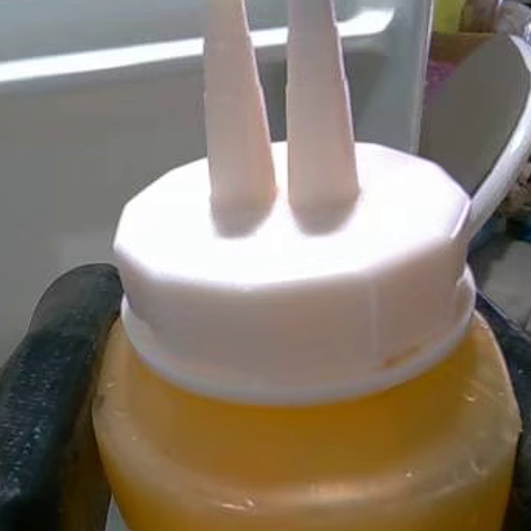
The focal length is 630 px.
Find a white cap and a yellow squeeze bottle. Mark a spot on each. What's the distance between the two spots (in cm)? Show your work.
White cap: at (295, 273), depth ≈ 5.4 cm
Yellow squeeze bottle: at (305, 416), depth ≈ 5.7 cm
Gap across the image ≈ 1.3 cm
Depth gap = 5.7 - 5.4 = 0.3 cm
Straight-line distance = √(gap across the image² + depth gap²) = √(1.3² + 0.3²) = 1.3 cm
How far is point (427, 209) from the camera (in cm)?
6.1
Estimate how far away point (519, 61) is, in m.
0.72
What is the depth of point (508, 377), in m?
0.07
